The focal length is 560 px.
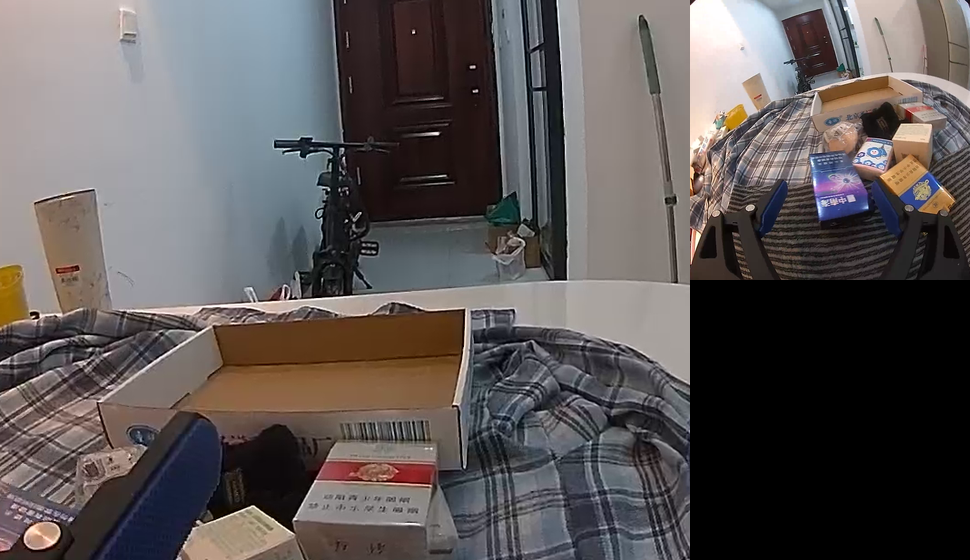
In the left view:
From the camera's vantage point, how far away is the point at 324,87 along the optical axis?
3.755 metres

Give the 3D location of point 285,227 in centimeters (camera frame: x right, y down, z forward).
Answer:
(-31.3, -26.9, 285.5)

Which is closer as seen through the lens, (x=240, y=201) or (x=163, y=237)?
(x=163, y=237)

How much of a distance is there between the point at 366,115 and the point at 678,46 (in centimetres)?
306.1

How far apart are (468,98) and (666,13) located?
2.808m

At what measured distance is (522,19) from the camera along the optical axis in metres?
2.921

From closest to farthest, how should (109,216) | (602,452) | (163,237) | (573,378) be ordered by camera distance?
(602,452), (573,378), (109,216), (163,237)

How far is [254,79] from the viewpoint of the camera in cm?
245.1

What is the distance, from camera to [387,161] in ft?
14.101

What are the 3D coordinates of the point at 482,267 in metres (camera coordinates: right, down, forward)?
(0.789, -0.075, 3.148)

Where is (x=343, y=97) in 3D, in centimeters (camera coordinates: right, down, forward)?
(-4.0, -142.1, 421.4)

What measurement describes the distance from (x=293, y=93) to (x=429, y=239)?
4.770 ft

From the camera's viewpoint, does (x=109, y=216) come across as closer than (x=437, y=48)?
Yes

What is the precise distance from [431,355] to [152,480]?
1.302 feet

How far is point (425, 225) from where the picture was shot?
4.302 meters

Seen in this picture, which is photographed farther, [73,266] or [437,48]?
[437,48]

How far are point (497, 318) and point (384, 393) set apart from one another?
184 mm

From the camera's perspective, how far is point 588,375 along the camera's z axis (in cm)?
36.3

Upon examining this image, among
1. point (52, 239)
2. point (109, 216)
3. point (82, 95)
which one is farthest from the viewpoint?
point (109, 216)

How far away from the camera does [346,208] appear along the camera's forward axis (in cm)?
276.3

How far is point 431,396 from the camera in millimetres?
399

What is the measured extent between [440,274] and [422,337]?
269.7cm

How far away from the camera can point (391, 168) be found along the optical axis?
169.58 inches
